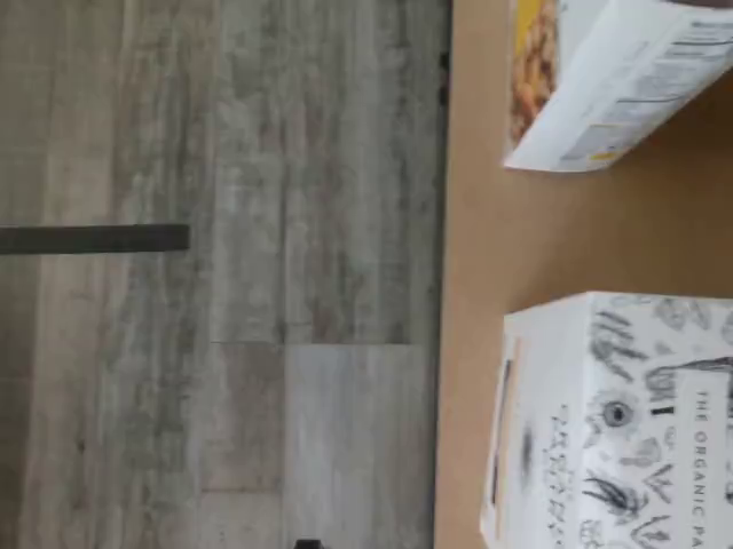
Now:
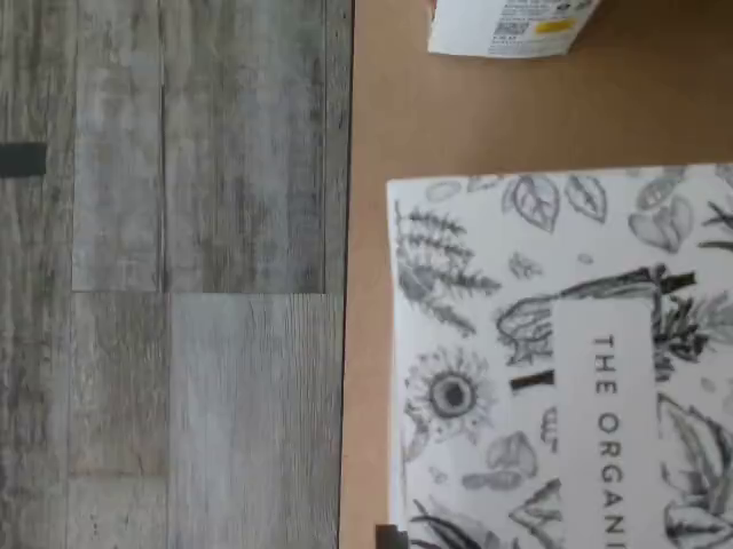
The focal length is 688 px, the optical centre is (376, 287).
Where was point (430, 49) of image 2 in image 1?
[505, 165]
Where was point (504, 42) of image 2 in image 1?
[566, 164]
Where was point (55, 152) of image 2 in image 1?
[197, 232]
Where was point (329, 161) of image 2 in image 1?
[413, 240]
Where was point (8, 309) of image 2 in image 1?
[156, 355]
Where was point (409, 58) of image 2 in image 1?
[489, 171]
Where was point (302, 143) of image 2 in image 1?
[392, 226]
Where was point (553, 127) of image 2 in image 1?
[598, 223]
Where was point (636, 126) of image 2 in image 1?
[661, 223]
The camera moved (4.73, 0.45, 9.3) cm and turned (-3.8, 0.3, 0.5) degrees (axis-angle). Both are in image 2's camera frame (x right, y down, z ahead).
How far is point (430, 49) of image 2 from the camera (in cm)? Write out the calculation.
Same point in image 1: (505, 165)
Lens distortion: small
With the camera's turn undone = (505, 165) rotated by (3.8, -0.3, -0.5) degrees = (502, 116)
Disparity in x = 502 − 430 = 72 px
Pixels from centre = 502 − 376 = 126 px
Depth = (focal length × move right − pixels from centre × move ahead) ÷ disparity = (688 × 4.73 − 126 × 9.3) ÷ 72 = (3254.24 − 1171.8) ÷ 72 = 2082.44 ÷ 72 = 28.9 cm
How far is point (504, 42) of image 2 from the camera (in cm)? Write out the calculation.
Same point in image 1: (566, 164)
Lens distortion: small
With the camera's turn undone = (566, 164) rotated by (3.8, -0.3, -0.5) degrees = (564, 115)
Disparity in y = 115 − 42 = 73 px
Pixels from centre = 115 − 287 = -172 px
Depth = (focal length × move down − pixels from centre × move ahead) ÷ disparity = (688 × 0.45 − (-172) × 9.3) ÷ 73 = (309.6 − (-1599.6)) ÷ 73 = 1909.2 ÷ 73 = 26.2 cm
